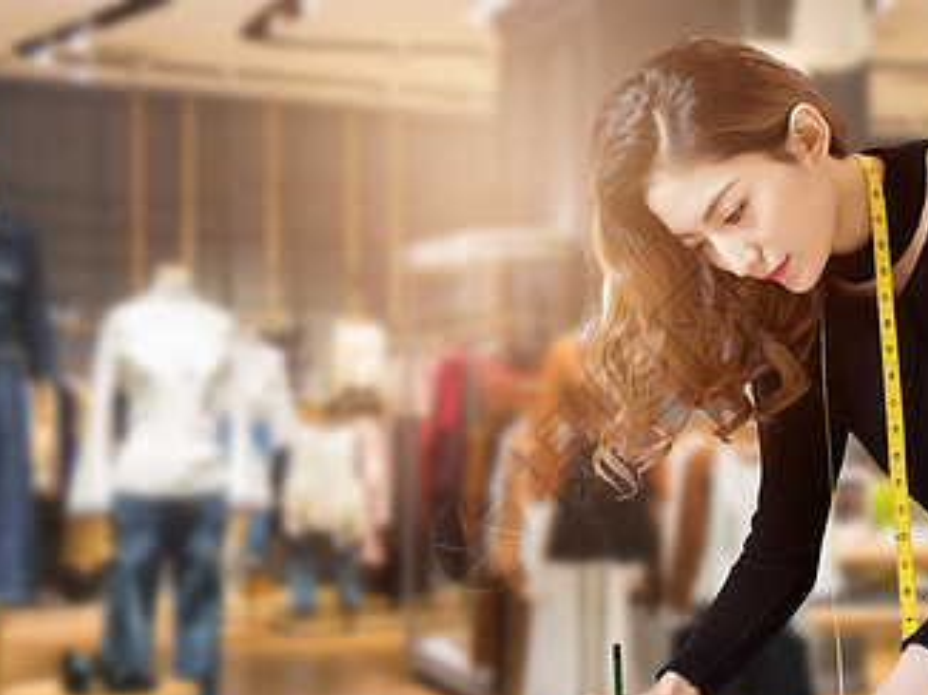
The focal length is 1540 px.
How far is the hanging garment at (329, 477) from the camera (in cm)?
437.5
